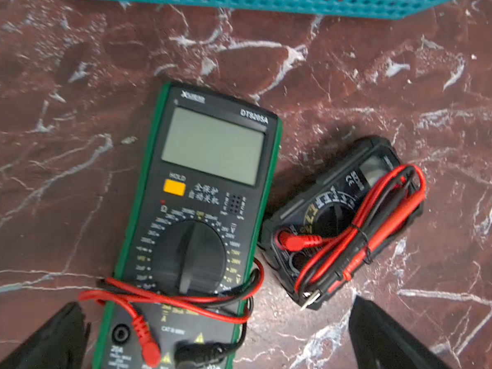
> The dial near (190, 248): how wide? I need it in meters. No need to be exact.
Approximately 0.04 meters.
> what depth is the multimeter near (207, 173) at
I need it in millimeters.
Depth: 180 millimeters.
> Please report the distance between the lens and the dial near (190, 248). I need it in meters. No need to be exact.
I'd estimate 0.17 meters.
